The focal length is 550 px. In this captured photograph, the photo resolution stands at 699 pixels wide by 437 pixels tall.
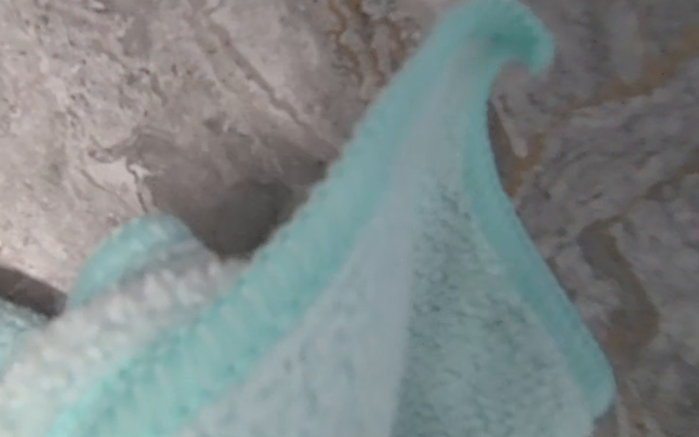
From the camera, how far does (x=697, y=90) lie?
12.8 centimetres

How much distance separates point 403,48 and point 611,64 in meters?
0.04

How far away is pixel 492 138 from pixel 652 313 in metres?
0.05

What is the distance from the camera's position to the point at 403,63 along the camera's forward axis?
0.11 m

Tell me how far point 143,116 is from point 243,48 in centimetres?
2.2

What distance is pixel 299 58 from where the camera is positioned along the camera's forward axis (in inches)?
4.23

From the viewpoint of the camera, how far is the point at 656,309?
0.425 ft

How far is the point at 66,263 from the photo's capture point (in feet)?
0.32

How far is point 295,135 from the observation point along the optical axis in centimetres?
10.8

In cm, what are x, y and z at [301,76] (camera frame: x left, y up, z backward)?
(1.0, 2.5, -10.8)

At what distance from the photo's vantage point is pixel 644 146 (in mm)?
126

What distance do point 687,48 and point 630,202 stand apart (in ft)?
0.09

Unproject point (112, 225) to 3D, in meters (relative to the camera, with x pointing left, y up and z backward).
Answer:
(0.045, -0.001, -0.099)

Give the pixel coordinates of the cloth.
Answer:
[205,436]

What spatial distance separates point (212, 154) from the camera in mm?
104
